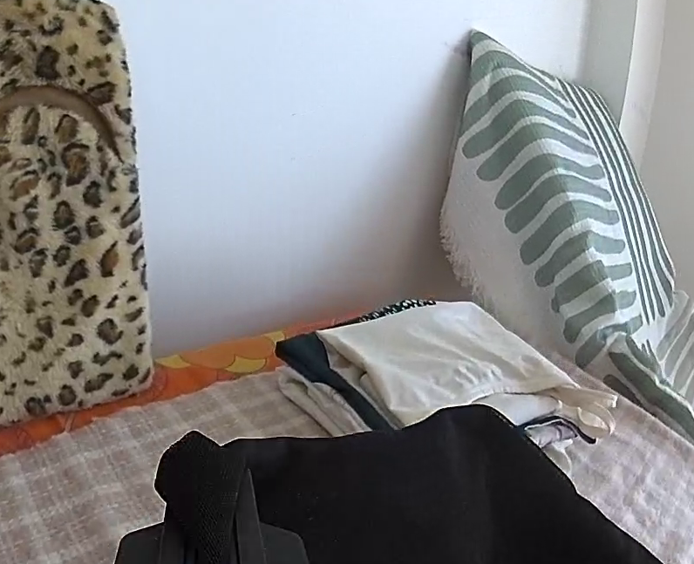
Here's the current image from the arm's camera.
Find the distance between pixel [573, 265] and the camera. 28.5 inches from the camera.
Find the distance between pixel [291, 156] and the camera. 24.4 inches from the camera.
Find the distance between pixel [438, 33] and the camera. 28.5 inches from the camera.
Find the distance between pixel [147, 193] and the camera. 19.7 inches from the camera.
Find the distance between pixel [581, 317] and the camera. 28.1 inches from the camera.
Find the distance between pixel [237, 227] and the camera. 23.6 inches from the camera.
